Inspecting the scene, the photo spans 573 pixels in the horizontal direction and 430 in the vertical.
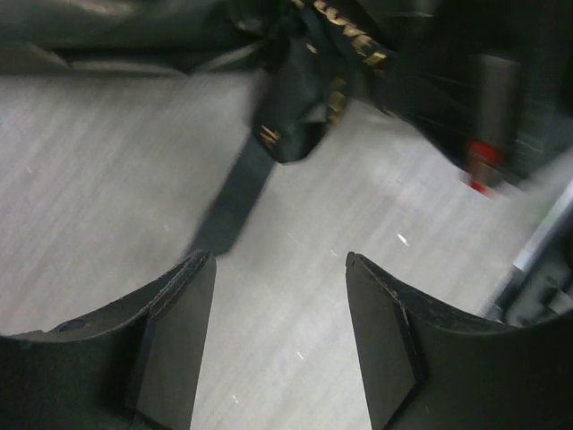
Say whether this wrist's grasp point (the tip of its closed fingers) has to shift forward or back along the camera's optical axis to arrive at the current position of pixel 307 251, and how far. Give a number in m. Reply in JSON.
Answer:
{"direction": "forward", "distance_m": 0.091}

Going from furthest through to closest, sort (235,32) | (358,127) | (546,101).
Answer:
(358,127) > (235,32) > (546,101)

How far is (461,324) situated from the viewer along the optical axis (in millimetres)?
73

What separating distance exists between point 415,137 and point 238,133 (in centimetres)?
12.5

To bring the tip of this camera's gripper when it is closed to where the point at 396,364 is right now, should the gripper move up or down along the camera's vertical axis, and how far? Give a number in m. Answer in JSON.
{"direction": "down", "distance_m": 0.017}

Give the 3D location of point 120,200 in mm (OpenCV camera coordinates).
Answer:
(-100, -10, 210)

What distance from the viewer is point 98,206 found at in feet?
0.680

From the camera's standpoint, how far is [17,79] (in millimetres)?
191

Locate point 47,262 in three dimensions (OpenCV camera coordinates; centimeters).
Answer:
(-14.0, 2.6, 20.4)

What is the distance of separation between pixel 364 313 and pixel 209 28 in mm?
146

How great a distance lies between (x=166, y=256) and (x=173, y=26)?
0.423 feet

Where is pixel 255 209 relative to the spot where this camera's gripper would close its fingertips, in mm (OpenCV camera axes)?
(-17, -23, 79)

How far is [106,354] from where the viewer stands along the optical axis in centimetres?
5.9

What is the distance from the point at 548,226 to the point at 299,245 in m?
0.212

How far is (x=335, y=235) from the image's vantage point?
243mm

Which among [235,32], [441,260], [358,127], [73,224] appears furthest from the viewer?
[441,260]

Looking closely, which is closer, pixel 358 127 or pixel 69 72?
pixel 69 72

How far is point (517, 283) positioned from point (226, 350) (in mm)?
234

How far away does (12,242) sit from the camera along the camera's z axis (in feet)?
0.652

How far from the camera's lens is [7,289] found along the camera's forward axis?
0.200 meters

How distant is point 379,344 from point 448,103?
0.099 metres

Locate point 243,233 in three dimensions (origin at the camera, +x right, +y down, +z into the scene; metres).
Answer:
(-0.028, 0.011, 0.229)

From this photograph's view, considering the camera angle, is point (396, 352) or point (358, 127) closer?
point (396, 352)

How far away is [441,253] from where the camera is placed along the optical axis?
26.4cm

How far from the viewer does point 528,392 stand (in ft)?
0.144

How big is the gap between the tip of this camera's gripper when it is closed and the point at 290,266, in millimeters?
90
